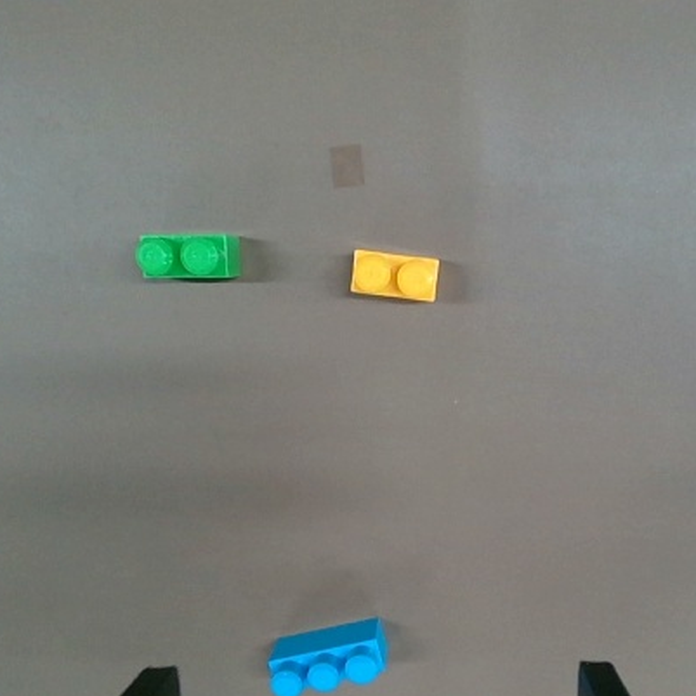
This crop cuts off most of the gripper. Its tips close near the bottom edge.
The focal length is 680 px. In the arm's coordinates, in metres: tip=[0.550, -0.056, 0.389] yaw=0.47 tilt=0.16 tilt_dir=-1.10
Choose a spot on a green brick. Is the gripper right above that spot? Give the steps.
Green brick: at (190, 257)
Where the gripper would land: (411, 381)
Offset right in the picture ≈ -0.154 m
Offset up in the picture ≈ 0.102 m
Picture right, in the arm's axes = (cos(yaw), sin(yaw)) = (cos(0.47), sin(0.47)) = (0.892, 0.453)
Picture up, in the arm's axes = (-sin(yaw), cos(yaw)) = (-0.453, 0.892)
Move = offset right * picture right + offset up * picture up = -0.154 * (0.892, 0.453) + 0.102 * (-0.453, 0.892) = (-0.184, 0.021) m
Target = tip + move = (0.550, -0.056) + (-0.184, 0.021) = (0.366, -0.035) m
Length of the move = sqrt((-0.184)^2 + 0.021^2) = 0.185 m
Lined up (within 0.02 m)? 0.185 >= 0.02, so no
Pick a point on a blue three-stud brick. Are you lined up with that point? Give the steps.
Blue three-stud brick: at (328, 658)
Where the gripper would land: (411, 381)
Offset right in the picture ≈ -0.075 m
Offset up in the picture ≈ -0.227 m
Picture right, in the arm's axes = (cos(yaw), sin(yaw)) = (cos(0.47), sin(0.47)) = (0.892, 0.453)
Picture up, in the arm's axes = (-sin(yaw), cos(yaw)) = (-0.453, 0.892)
Move = offset right * picture right + offset up * picture up = -0.075 * (0.892, 0.453) + (-0.227) * (-0.453, 0.892) = (0.036, -0.236) m
Target = tip + move = (0.550, -0.056) + (0.036, -0.236) = (0.586, -0.292) m
Length of the move = sqrt(0.036^2 + (-0.236)^2) = 0.239 m
Lined up (within 0.02 m)? 0.239 >= 0.02, so no
